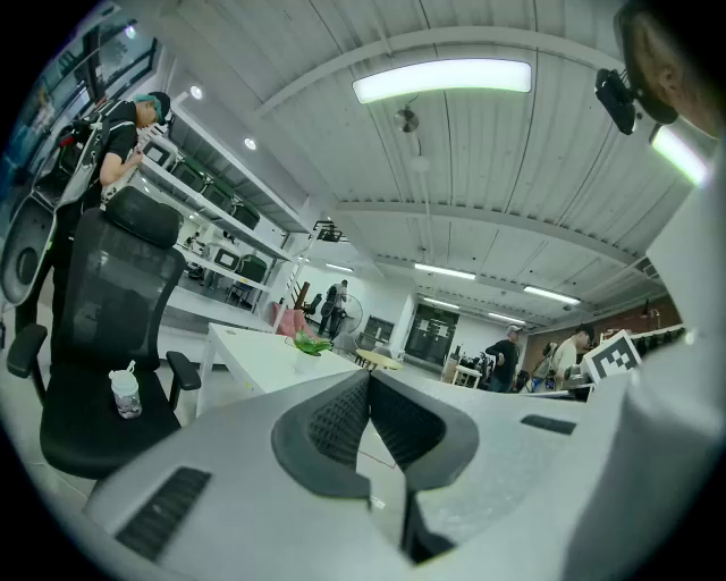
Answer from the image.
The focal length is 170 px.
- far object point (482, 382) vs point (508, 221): point (482, 382)
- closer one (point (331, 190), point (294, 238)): point (294, 238)
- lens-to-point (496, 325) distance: 14.9 feet
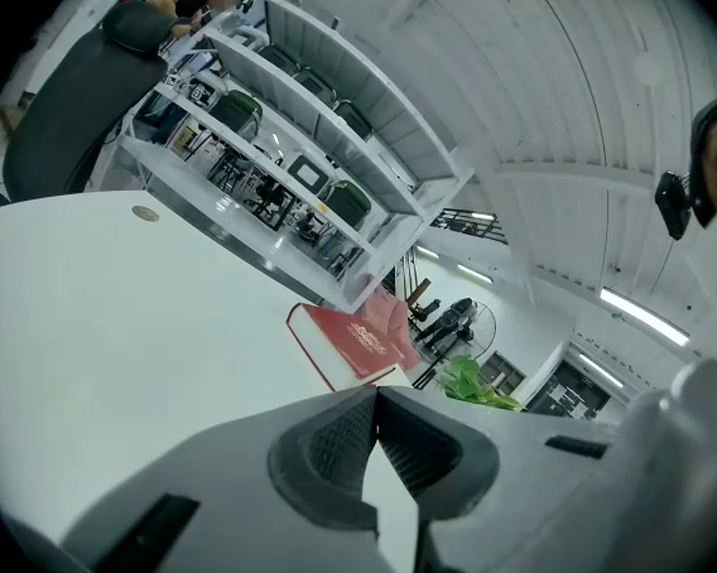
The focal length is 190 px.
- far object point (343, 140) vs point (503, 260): point (503, 260)
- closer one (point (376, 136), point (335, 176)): point (335, 176)
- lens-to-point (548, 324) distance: 8.8 feet
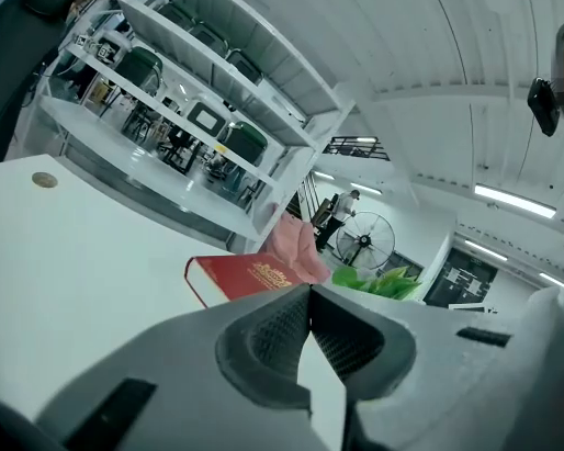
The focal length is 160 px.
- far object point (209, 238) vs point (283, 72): point (209, 238)
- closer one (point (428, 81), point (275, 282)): point (275, 282)
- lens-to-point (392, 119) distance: 6.0 feet
